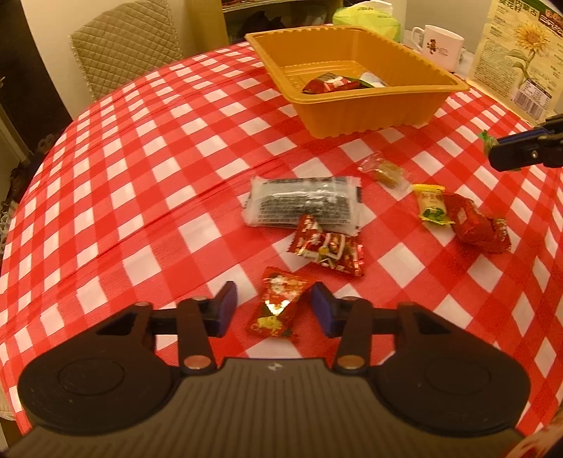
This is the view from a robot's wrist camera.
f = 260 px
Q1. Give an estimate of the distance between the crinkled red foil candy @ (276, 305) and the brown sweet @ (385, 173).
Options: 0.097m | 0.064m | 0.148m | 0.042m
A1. 0.148m

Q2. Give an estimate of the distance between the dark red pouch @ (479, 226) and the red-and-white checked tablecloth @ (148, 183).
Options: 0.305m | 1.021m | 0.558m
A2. 0.305m

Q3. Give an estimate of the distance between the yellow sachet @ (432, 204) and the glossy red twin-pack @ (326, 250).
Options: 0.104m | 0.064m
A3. 0.104m

